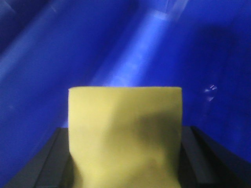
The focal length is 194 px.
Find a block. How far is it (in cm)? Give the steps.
Position in the image: (125, 137)
Opposite edges: (68, 137), (181, 137)
Span in pixels = 181 - 68 = 113 px
Physical span ~ 5.2 cm
Depth = focal length * physical span / span in pixels = 194 * 5.2 / 113 = 8.9 cm
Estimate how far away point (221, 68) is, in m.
0.374
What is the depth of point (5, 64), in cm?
21.8
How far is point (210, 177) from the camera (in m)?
0.073
